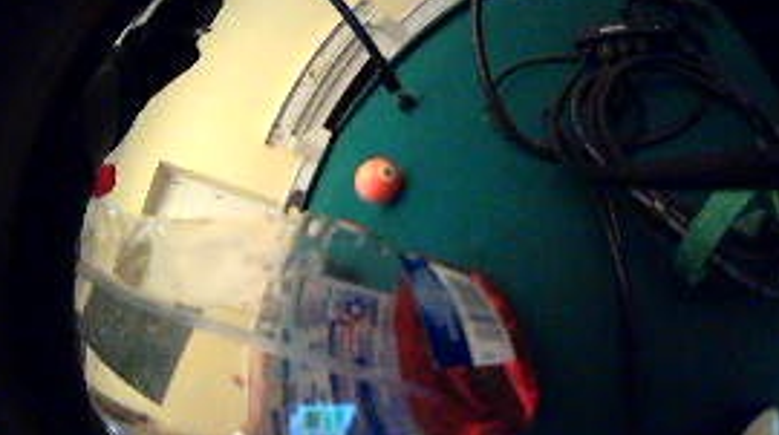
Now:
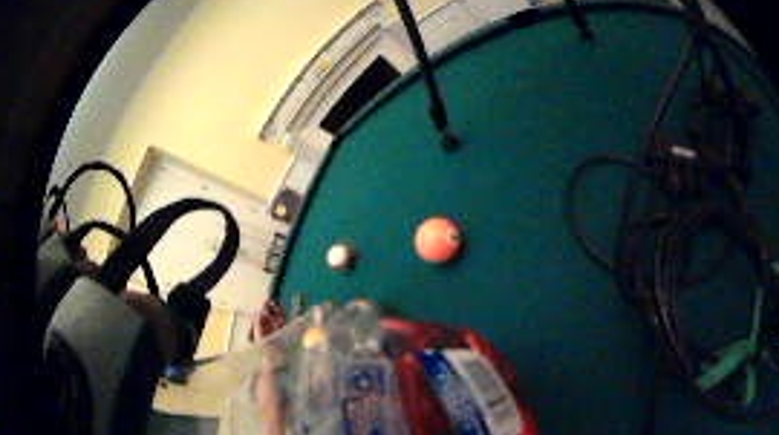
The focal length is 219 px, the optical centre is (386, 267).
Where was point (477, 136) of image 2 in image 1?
[432, 91]
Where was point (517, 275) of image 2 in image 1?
[448, 192]
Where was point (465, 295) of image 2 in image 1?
[404, 228]
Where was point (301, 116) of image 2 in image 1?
[305, 119]
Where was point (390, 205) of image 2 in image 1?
hidden
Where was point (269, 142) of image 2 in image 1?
[276, 147]
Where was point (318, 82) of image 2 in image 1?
[318, 84]
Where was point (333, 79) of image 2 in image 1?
[331, 80]
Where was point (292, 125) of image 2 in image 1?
[297, 128]
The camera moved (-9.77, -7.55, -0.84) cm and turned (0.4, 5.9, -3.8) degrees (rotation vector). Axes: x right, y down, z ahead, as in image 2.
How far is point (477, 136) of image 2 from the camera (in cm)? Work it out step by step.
Same point in image 1: (432, 91)
Lens distortion: too large to triangulate
Depth by eye ≈ 33.5 cm
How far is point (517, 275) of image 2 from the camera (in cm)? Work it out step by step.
Same point in image 1: (448, 192)
Lens distortion: too large to triangulate
Depth by eye ≈ 21.3 cm
